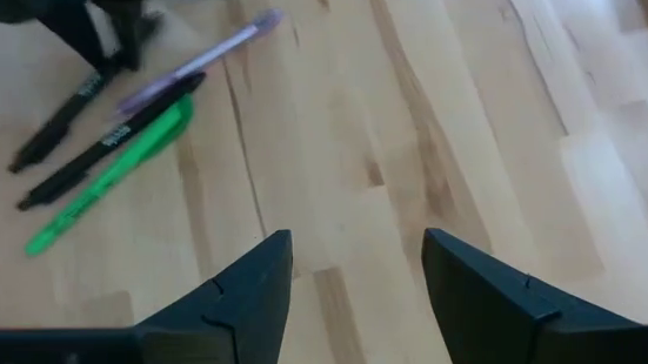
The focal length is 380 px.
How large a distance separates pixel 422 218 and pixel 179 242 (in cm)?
16.0

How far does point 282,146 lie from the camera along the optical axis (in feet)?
0.86

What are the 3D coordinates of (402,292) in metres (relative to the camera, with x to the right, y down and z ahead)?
(0.051, 0.072, 0.246)

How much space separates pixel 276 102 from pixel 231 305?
0.725 ft

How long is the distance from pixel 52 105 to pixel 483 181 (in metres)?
0.30

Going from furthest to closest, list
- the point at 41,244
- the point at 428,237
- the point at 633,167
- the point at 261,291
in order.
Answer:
the point at 633,167, the point at 41,244, the point at 428,237, the point at 261,291

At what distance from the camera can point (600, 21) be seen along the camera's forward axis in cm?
30.1

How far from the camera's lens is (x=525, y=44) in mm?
293

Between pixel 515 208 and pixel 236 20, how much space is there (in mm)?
240

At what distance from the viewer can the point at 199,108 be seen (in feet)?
0.87

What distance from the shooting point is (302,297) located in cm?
24.2

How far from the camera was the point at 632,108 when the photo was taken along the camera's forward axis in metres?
0.28

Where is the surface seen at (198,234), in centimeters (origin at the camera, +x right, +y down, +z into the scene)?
(-8.1, 3.4, 24.7)

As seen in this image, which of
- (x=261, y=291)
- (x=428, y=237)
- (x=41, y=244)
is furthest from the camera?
(x=41, y=244)

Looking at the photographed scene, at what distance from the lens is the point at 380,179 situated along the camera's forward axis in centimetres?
26.2

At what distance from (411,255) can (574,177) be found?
0.440 feet

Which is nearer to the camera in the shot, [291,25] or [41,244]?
[41,244]

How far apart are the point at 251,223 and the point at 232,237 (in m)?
0.01

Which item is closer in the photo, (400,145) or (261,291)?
(261,291)

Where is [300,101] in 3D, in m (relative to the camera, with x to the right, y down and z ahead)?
(-0.016, -0.057, 0.271)

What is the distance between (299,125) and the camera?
0.27 meters

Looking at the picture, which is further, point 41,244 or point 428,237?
point 41,244

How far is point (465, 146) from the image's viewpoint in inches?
10.66
